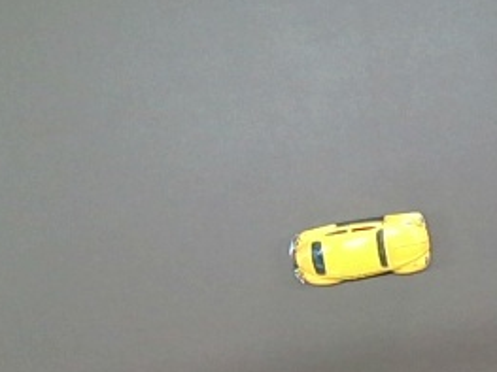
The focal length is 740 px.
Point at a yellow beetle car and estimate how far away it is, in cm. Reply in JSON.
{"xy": [359, 250], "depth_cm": 56.5}
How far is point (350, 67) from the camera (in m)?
0.574
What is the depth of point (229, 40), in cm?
57.2
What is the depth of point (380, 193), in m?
0.587
